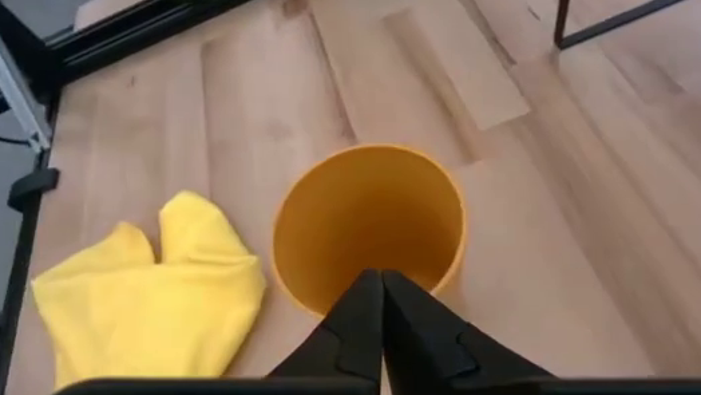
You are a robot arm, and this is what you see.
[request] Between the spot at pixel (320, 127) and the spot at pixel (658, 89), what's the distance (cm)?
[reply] About 26.3 centimeters apart.
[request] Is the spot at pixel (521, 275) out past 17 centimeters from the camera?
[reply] yes
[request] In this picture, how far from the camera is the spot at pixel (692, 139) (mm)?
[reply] About 297 millimeters.
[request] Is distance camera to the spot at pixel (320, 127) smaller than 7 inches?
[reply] no
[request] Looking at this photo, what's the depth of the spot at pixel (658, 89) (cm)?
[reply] Its depth is about 32.3 centimeters.
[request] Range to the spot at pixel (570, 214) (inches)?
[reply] Around 11.5 inches.
